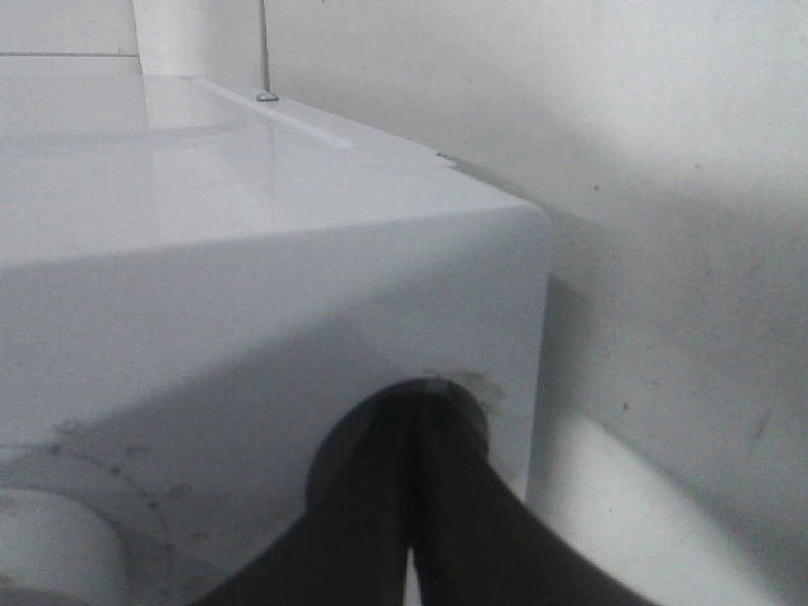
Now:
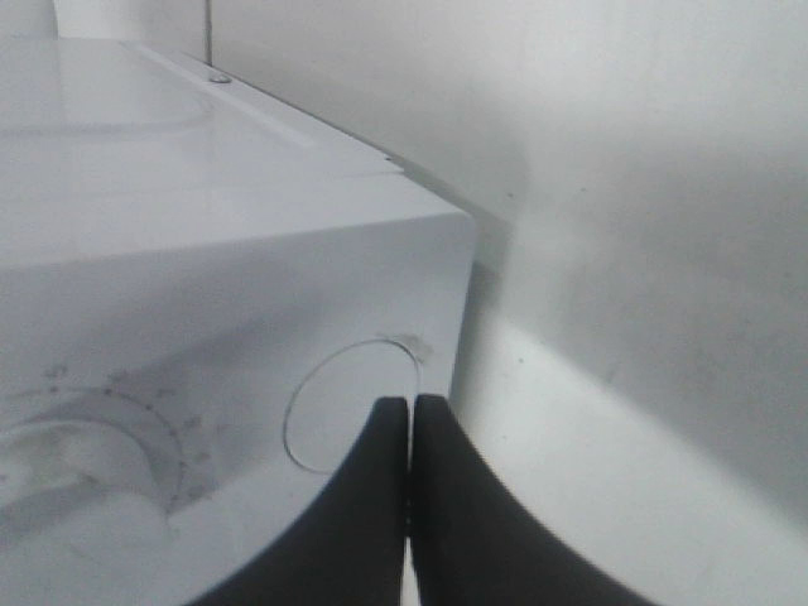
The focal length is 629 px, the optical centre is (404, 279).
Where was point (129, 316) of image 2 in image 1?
[78, 347]
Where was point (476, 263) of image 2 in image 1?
[555, 277]
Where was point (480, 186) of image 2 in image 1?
[557, 182]
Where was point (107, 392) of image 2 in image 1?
[54, 449]
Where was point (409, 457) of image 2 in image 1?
on the gripper
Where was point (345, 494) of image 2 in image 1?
on the gripper
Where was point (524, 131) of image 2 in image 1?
[613, 104]
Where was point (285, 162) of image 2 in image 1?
[317, 165]
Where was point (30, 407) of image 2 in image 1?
out of view
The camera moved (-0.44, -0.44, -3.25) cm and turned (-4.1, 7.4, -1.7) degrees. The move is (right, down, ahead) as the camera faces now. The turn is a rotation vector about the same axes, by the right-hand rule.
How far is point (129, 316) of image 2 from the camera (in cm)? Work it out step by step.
In image 1: (78, 347)
Lens distortion: small
Corrected for the turn = (78, 347) rotated by (4.1, -7.4, 1.7) degrees = (-33, 294)
Disparity in x = -33 - 129 = -162 px
Pixels from centre = -33 - 404 = -437 px
Depth = (focal length * move right - pixels from centre * move ahead) / disparity = (629 * (-0.44) - (-437) * (-3.25)) / (-162) = (-276.76 - 1420.25) / (-162) = -1697.01 / (-162) = 10.5 cm
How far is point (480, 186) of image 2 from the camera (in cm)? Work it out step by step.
In image 1: (557, 182)
Lens distortion: small
Corrected for the turn = (557, 182) rotated by (4.1, -7.4, 1.7) degrees = (478, 141)
Disparity in y = 141 - 186 = -45 px
Pixels from centre = 141 - 279 = -138 px
Depth = (focal length * move down - pixels from centre * move ahead) / disparity = (629 * (-0.44) - (-138) * (-3.25)) / (-45) = (-276.76 - 448.5) / (-45) = -725.26 / (-45) = 16.1 cm
